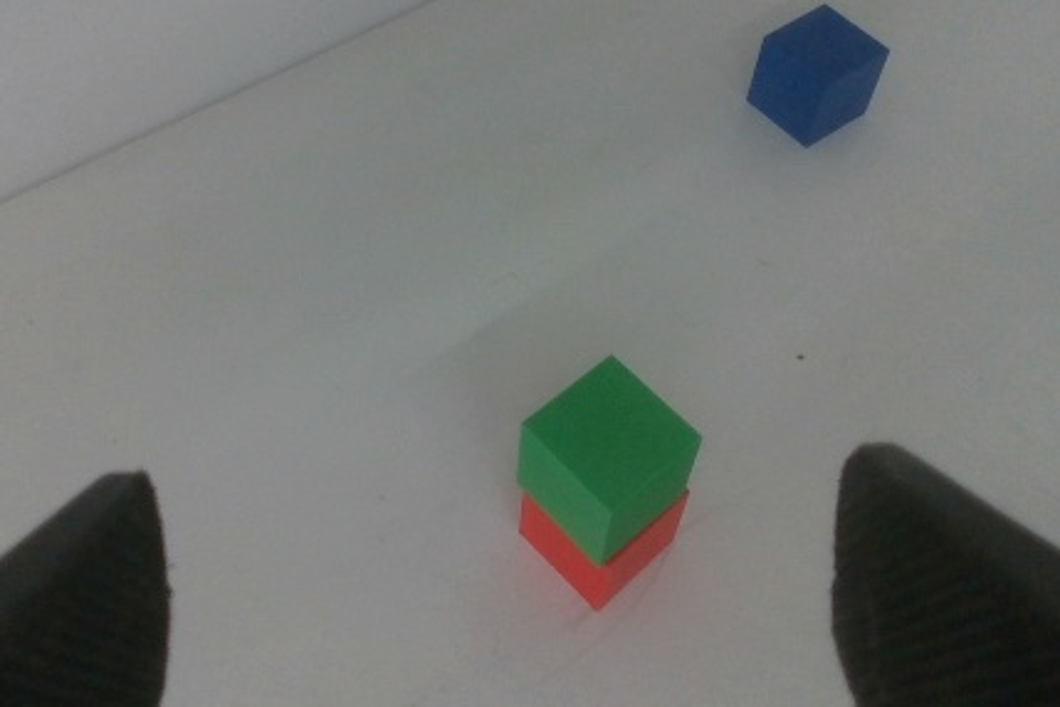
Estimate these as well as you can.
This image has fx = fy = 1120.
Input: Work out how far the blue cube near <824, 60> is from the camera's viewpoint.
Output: 24.9 in.
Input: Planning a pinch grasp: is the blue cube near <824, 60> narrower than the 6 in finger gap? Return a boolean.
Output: True
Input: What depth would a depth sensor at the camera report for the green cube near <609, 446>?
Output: 16.0 in.
